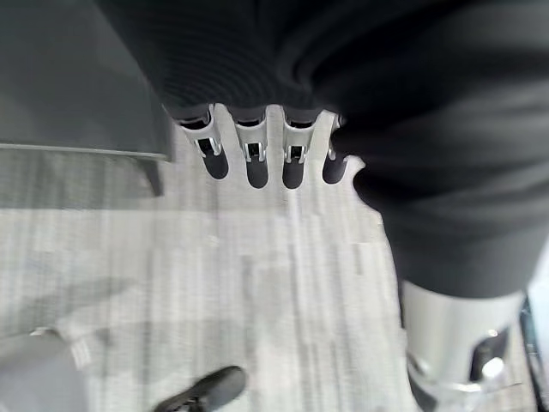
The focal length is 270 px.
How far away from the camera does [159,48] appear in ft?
0.23

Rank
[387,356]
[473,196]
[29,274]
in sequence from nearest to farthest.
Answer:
[473,196] → [29,274] → [387,356]

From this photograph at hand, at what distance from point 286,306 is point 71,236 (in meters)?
0.49

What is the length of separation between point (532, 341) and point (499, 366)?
1.18 m

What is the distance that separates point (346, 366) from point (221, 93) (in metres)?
0.73

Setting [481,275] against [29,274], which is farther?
[29,274]

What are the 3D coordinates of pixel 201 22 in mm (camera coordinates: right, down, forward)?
(-18, -45, 61)

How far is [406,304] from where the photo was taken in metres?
0.10

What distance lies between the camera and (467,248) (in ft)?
0.22

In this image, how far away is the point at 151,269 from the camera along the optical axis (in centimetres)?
59.2

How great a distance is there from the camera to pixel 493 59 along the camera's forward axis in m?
0.05

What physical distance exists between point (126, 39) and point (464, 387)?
0.15 metres

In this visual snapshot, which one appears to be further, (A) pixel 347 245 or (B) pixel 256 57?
(A) pixel 347 245

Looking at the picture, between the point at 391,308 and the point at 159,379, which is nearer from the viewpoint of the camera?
the point at 159,379

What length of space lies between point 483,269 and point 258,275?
605 millimetres

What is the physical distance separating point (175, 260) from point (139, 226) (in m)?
0.11

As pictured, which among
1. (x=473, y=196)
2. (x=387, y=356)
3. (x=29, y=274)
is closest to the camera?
(x=473, y=196)

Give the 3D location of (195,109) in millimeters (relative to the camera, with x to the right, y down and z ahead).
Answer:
(-31, -41, 99)

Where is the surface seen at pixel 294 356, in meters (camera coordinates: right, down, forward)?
(0.034, 0.322, 0.640)

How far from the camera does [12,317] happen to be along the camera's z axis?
49.9 centimetres

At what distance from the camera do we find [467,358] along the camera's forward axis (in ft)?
0.26

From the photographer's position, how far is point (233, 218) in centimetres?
66.6

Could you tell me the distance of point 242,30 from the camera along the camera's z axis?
0.199ft
